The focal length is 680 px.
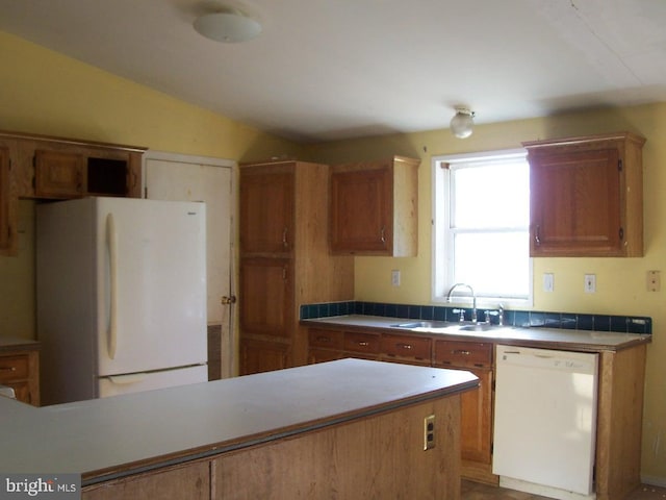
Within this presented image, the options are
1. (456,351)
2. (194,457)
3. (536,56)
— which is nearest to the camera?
(194,457)

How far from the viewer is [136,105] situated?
4.52 metres

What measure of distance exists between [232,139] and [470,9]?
8.14ft

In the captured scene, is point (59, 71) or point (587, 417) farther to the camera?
point (59, 71)

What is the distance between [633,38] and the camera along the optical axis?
3.07m

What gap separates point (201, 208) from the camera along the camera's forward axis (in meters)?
4.05

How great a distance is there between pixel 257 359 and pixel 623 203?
2697 millimetres

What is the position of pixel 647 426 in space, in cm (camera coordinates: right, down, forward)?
(180, 101, 389)

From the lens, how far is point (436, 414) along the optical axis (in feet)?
7.35

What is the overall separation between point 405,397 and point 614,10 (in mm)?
1896

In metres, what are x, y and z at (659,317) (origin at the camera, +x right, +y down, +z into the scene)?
(1.86, 0.38, 3.86)

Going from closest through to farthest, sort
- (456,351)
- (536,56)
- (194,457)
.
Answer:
(194,457) < (536,56) < (456,351)

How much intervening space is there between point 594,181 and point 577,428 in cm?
136

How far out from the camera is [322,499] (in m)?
1.84

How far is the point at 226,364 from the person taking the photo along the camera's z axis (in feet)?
16.4

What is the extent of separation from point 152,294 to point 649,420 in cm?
292

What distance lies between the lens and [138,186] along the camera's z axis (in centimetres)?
431

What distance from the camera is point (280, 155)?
17.7ft

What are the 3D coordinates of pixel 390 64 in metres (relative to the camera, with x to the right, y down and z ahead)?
(0.32, -1.03, 3.76)

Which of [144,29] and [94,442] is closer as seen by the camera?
[94,442]

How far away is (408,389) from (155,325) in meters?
2.07

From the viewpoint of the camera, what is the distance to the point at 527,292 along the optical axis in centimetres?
446
